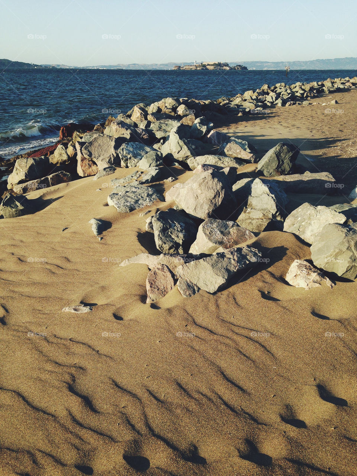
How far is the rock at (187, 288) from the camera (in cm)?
368.2
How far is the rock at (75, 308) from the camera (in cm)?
374.0
